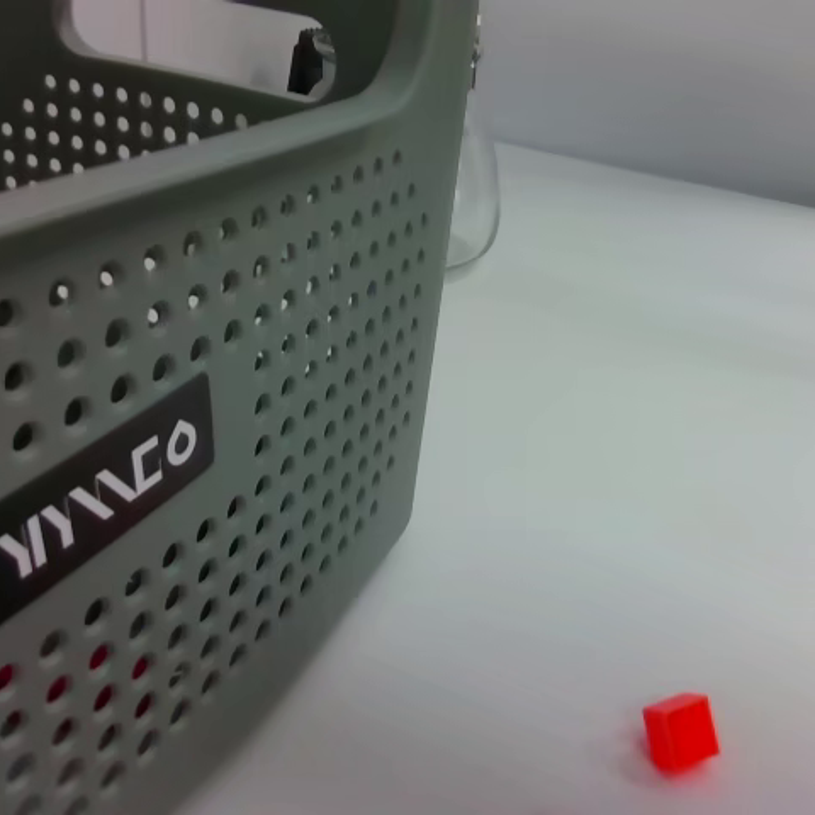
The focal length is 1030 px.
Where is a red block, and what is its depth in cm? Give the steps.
Pixel: (680, 725)
Opposite edges: (648, 740), (713, 725)
Apparent size = √((713 - 648)² + (740 - 725)²) = 67 px
Actual size ≈ 1.8 cm
Depth = focal length × actual size / apparent size = 1030 × 1.8 / 67 = 27.7 cm
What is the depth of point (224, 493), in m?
0.215
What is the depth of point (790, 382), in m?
0.495
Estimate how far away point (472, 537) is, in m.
0.359
